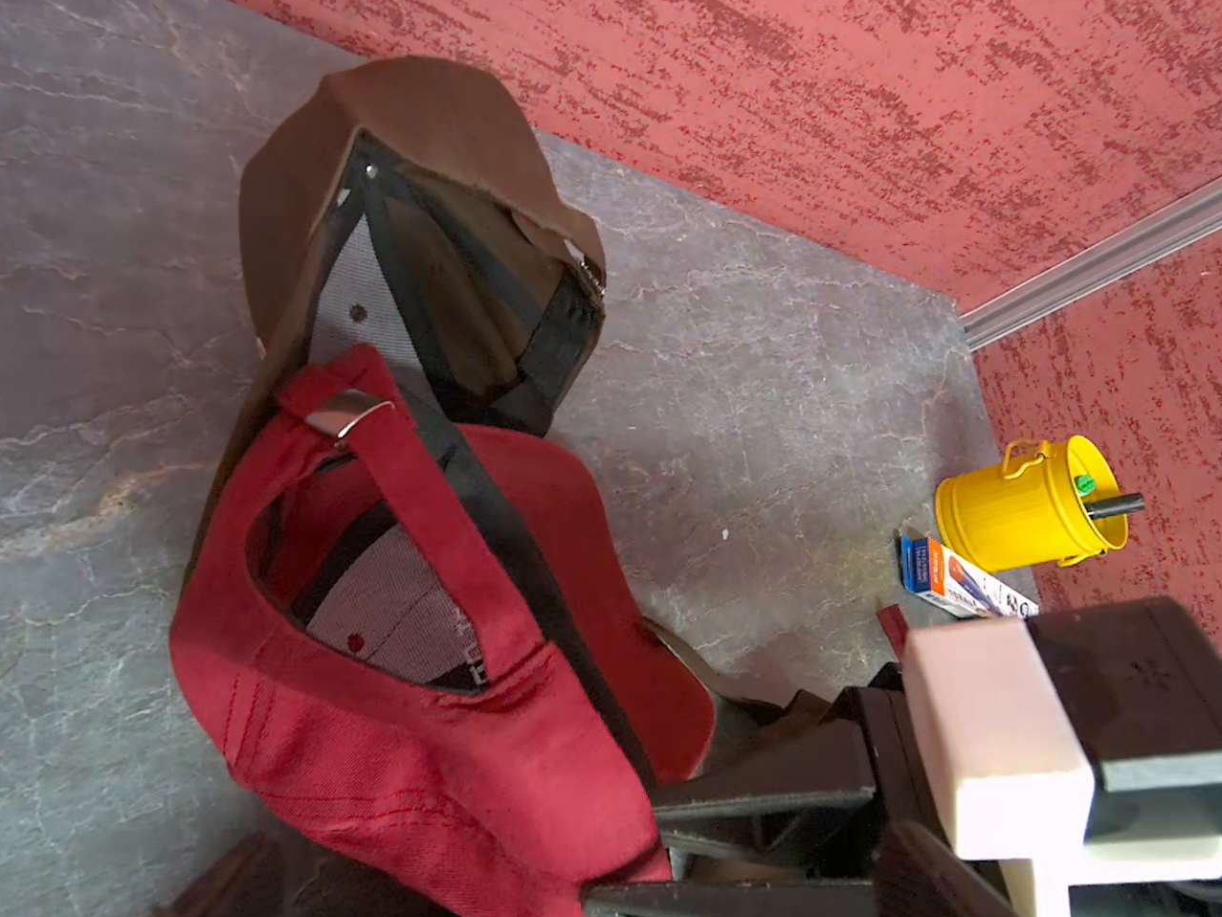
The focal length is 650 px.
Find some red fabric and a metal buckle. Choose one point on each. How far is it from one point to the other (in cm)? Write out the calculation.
Red fabric: at (483, 793), depth ≈ 16.4 cm
Metal buckle: at (349, 406), depth ≈ 19.0 cm
Difference across the image ≈ 10.5 cm
Depth difference = 19.0 − 16.4 = 2.6 cm
Straight-line distance = √(difference across the image² + depth difference²) = √(10.5² + 2.6²) = 10.8 cm
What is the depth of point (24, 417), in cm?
25.9
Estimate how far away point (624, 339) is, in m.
0.46
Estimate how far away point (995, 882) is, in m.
0.15
